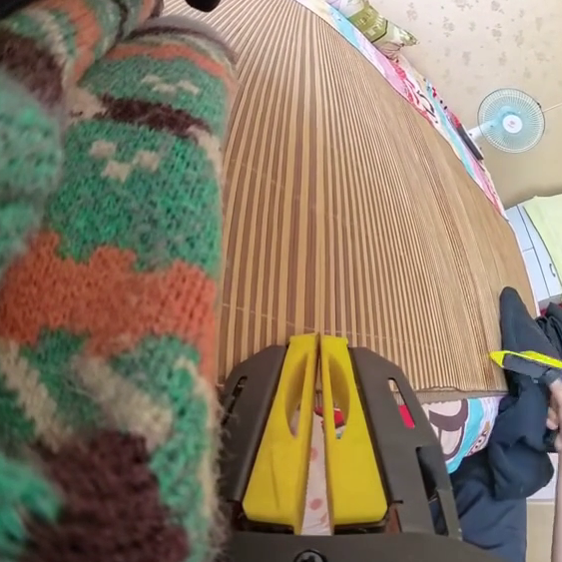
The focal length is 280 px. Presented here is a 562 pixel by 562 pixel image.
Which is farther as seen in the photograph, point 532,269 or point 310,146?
point 532,269

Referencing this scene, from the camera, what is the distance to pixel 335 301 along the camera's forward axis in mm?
219

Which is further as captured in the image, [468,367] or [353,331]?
[468,367]

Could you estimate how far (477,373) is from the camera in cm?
34.8

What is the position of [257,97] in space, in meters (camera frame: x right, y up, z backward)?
(-0.030, 0.191, -0.267)

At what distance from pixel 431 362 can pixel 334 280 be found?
16.0 centimetres

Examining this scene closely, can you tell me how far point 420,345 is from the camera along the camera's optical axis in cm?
27.3

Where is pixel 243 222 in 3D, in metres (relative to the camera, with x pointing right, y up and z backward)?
(-0.026, 0.041, -0.196)

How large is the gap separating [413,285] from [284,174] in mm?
191

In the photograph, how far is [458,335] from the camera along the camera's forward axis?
0.344 meters

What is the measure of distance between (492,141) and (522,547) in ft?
6.277

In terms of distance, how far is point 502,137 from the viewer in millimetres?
1223

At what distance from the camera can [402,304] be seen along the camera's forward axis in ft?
0.915

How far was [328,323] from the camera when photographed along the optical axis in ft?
0.670

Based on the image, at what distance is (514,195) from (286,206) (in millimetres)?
2664

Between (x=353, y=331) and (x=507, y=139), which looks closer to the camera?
(x=353, y=331)

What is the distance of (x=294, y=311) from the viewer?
0.191 metres

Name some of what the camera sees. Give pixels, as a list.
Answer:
- pants (522, 434)
